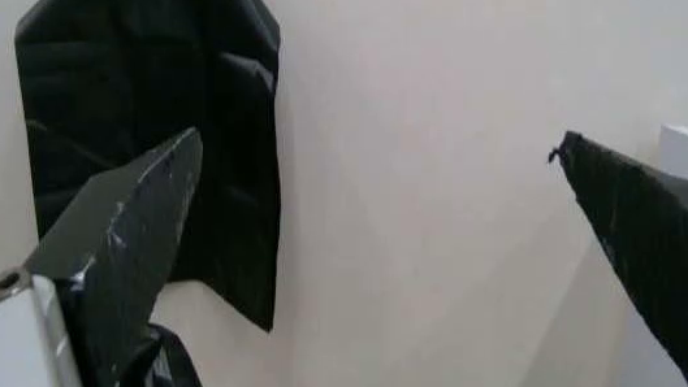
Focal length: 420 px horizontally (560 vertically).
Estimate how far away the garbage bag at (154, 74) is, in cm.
42.7
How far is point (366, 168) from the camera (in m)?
0.521
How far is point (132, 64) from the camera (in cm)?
47.0
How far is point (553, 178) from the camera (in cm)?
52.7
